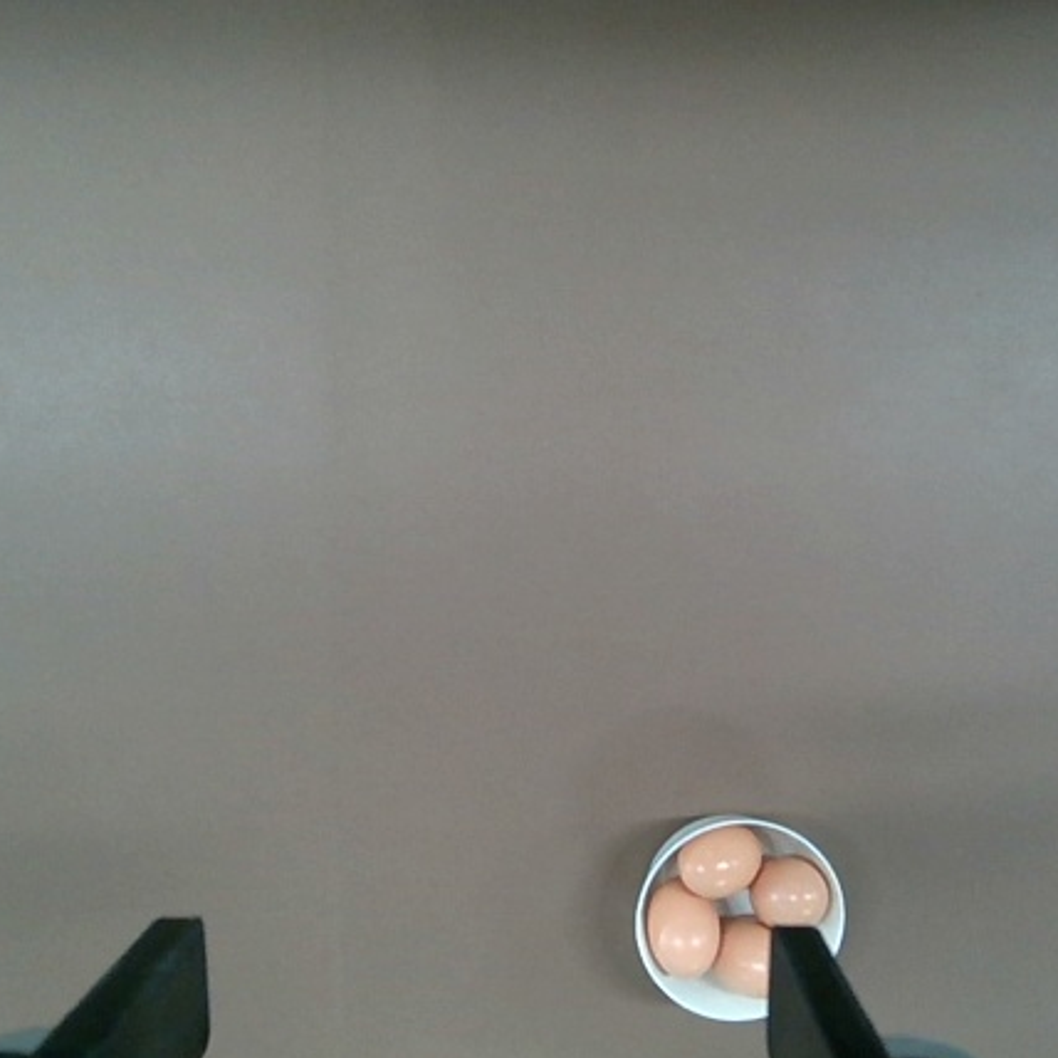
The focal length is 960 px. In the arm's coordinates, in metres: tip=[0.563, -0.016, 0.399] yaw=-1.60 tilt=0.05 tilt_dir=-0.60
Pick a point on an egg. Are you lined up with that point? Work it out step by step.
Egg: at (683, 920)
Spot straight below the gripper: (516, 651)
Offset right in the image ~ 0.091 m
Offset up in the image ~ -0.147 m
Image right, in the arm's axes = (cos(yaw), sin(yaw)) = (cos(-1.60), sin(-1.60)) = (-0.029, -1.000)
Image up, in the arm's axes = (-sin(yaw), cos(yaw)) = (1.000, -0.029)
Move = offset right * image right + offset up * image up = 0.091 * (-0.029, -1.000) + (-0.147) * (1.000, -0.029) = (-0.150, -0.087) m
Target = tip + move = (0.563, -0.016) + (-0.150, -0.087) = (0.413, -0.103) m
Length of the move = sqrt((-0.150)**2 + (-0.087)**2) = 0.173 m
Lined up (within 0.02 m)? 0.173 >= 0.02, so no
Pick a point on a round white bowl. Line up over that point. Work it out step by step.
Round white bowl: at (705, 999)
Spot straight below the gripper: (516, 651)
Offset right in the image ~ 0.104 m
Offset up in the image ~ -0.195 m
Image right, in the arm's axes = (cos(yaw), sin(yaw)) = (cos(-1.60), sin(-1.60)) = (-0.029, -1.000)
Image up, in the arm's axes = (-sin(yaw), cos(yaw)) = (1.000, -0.029)
Move = offset right * image right + offset up * image up = 0.104 * (-0.029, -1.000) + (-0.195) * (1.000, -0.029) = (-0.198, -0.098) m
Target = tip + move = (0.563, -0.016) + (-0.198, -0.098) = (0.365, -0.114) m
Length of the move = sqrt((-0.198)**2 + (-0.098)**2) = 0.221 m
Lined up before the move (within 0.02 m)? 0.221 >= 0.02, so no
